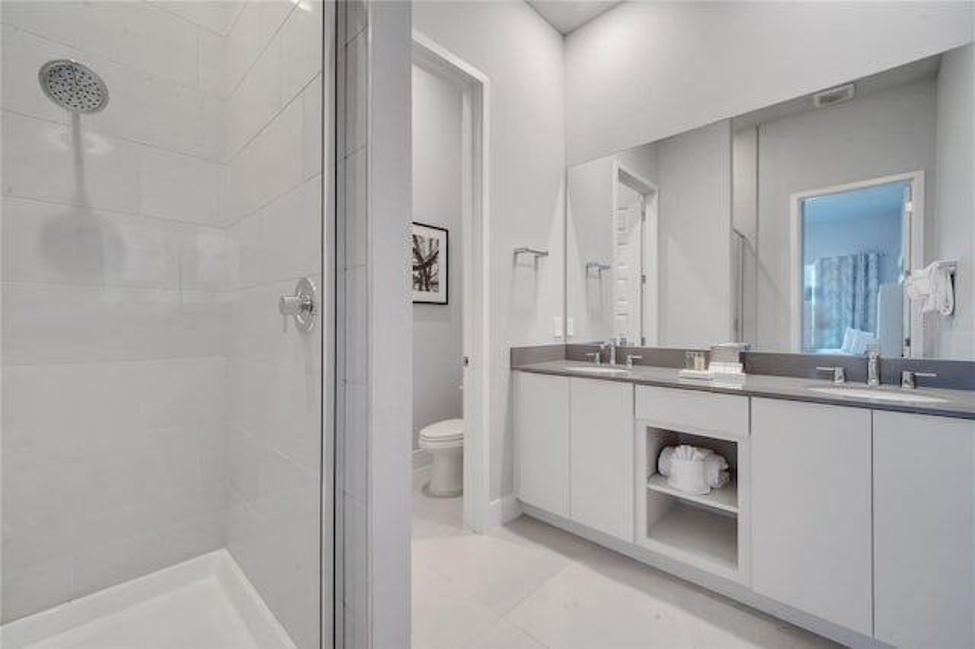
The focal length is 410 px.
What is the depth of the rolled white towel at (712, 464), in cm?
170.7
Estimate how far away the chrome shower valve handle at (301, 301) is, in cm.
103.2
